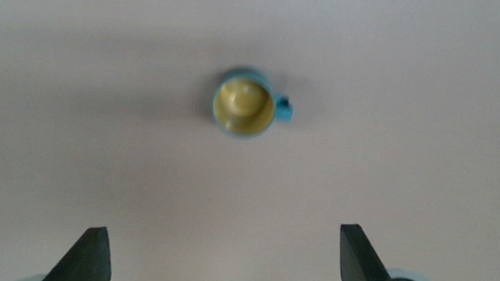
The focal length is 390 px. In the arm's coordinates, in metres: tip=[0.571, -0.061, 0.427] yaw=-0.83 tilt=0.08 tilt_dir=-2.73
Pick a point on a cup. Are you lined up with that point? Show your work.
Cup: pixel (246, 103)
Spot straight below the gripper: (247, 77)
Error right in the image ≈ -0.003 m
Error up in the image ≈ -0.042 m
Image right, in the arm's axes = (cos(yaw), sin(yaw)) = (cos(-0.83), sin(-0.83)) = (0.675, -0.738)
Image up, in the arm's axes = (-sin(yaw), cos(yaw)) = (0.738, 0.675)
Move = error right × image right + error up × image up = -0.003 × (0.675, -0.738) + (-0.042) × (0.738, 0.675) = (-0.033, -0.026) m
Target = tip + move = (0.571, -0.061) + (-0.033, -0.026) = (0.538, -0.087) m
Length of the move = √((-0.033)² + (-0.026)²) = 0.042 m
Lined up (within 0.02 m)? 0.042 ≥ 0.02, so no
